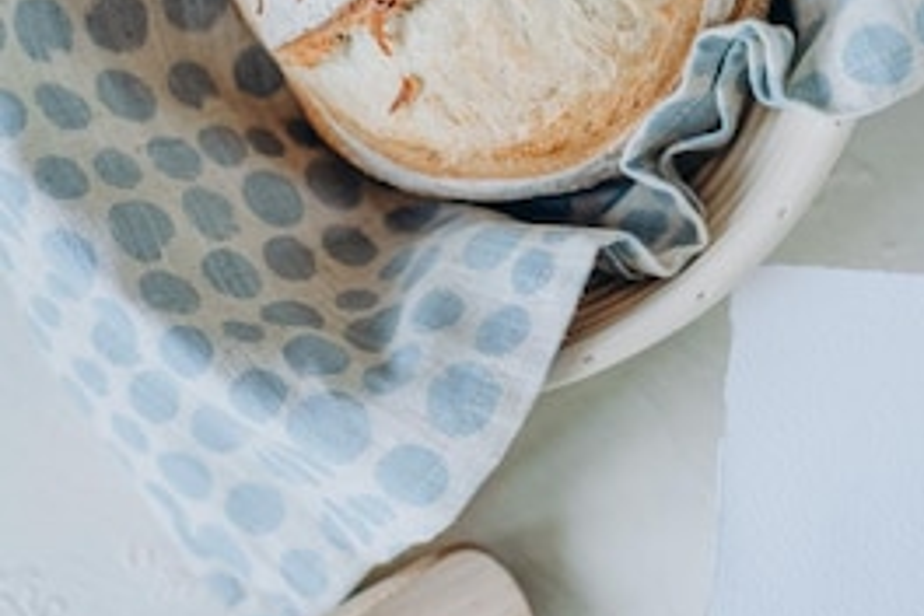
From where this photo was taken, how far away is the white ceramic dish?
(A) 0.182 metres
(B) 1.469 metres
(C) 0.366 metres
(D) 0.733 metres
(D)
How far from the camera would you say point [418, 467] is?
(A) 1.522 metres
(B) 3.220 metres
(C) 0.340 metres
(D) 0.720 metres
(D)
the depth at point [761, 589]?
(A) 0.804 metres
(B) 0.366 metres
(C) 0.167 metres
(A)
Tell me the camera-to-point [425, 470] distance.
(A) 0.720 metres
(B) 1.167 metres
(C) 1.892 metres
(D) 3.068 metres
(A)
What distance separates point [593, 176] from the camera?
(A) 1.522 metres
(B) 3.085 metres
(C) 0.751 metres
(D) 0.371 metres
(C)
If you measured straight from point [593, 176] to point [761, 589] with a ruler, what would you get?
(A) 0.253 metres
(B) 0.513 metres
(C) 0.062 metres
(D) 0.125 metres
(D)
